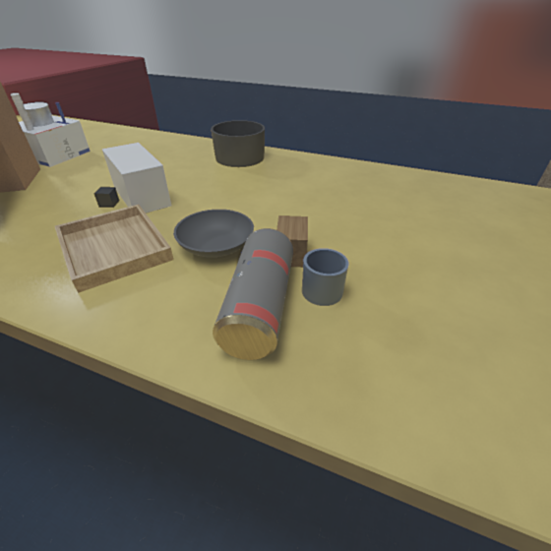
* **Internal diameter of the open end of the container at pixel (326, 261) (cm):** 3.9
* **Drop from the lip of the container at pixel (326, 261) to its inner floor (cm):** 3.8
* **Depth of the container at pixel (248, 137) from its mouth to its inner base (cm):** 4.9
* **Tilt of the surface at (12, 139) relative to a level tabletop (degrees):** 90
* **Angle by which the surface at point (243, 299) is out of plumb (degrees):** 82
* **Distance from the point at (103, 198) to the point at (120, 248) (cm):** 12.5
